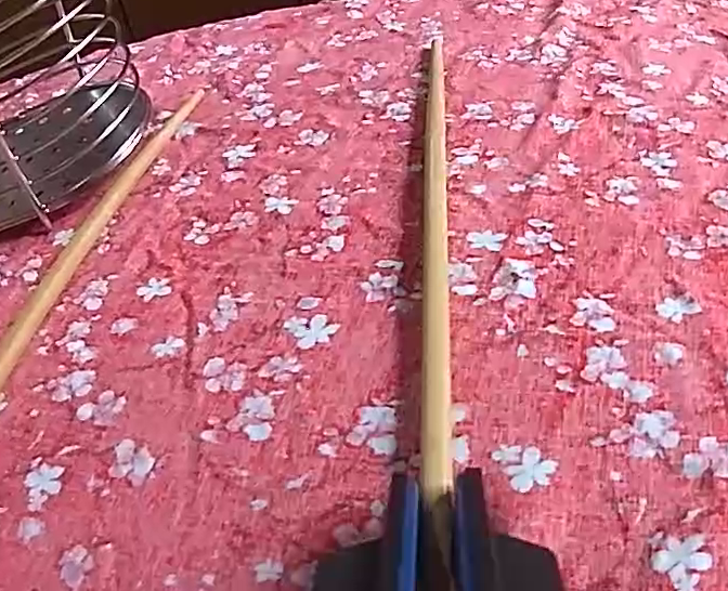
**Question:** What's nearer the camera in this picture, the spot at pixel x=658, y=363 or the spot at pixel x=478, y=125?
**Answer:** the spot at pixel x=658, y=363

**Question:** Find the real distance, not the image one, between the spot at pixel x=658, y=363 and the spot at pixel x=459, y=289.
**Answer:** ~5.3 centimetres

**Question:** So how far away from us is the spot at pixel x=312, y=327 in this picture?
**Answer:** ~16.7 centimetres

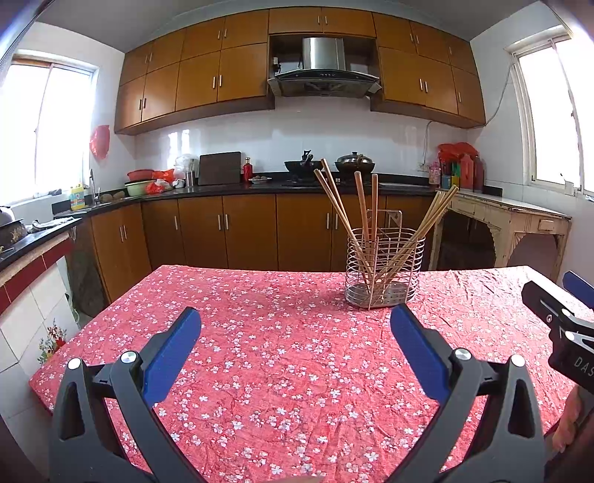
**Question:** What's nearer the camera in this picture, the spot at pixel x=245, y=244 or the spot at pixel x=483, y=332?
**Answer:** the spot at pixel x=483, y=332

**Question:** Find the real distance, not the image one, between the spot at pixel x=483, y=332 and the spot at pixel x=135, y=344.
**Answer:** ~58.1 centimetres

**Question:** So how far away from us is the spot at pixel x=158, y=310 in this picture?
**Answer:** ~36.6 centimetres

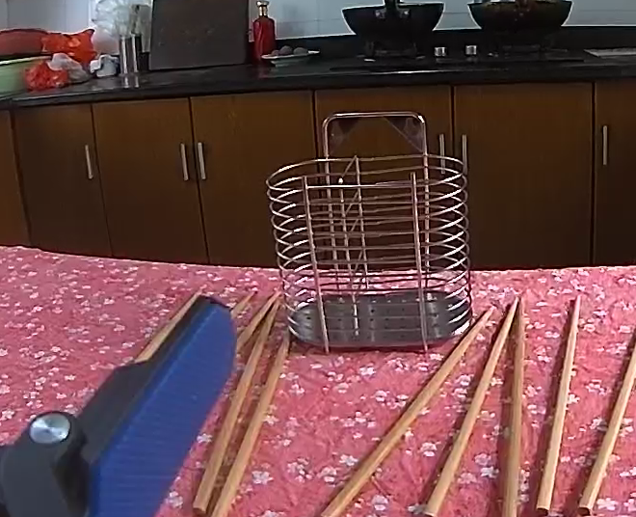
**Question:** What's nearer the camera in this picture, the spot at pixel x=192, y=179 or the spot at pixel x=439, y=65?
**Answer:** the spot at pixel x=439, y=65

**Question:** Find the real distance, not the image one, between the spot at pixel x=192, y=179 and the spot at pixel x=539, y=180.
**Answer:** ~100.3 centimetres

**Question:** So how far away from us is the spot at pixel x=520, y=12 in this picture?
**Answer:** ~151.1 centimetres

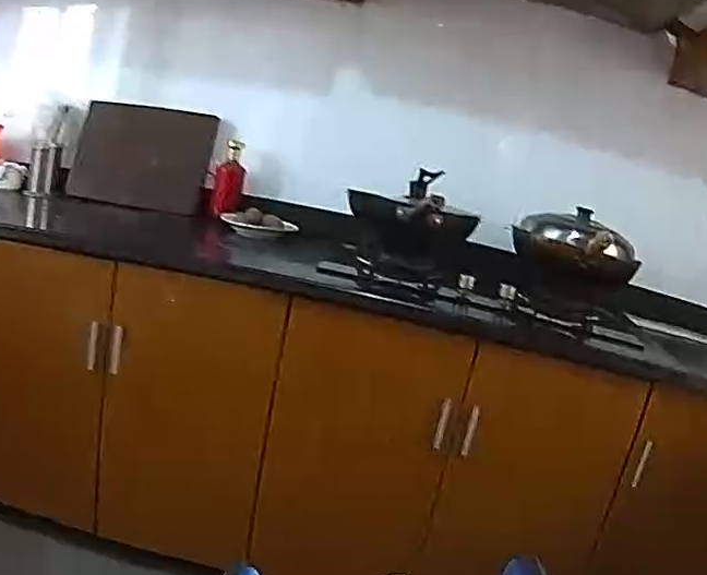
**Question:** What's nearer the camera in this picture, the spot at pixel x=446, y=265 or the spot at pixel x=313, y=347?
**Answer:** the spot at pixel x=313, y=347

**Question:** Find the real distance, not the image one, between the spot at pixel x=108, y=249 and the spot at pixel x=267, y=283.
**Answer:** ~35.5 centimetres

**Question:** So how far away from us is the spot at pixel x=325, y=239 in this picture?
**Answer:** ~180.0 centimetres

